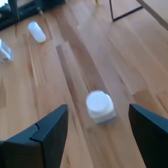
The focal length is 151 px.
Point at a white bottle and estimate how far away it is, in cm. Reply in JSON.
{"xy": [99, 107], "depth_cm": 25.7}
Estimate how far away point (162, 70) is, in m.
0.35
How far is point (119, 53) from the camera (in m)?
0.40
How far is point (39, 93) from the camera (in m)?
0.40
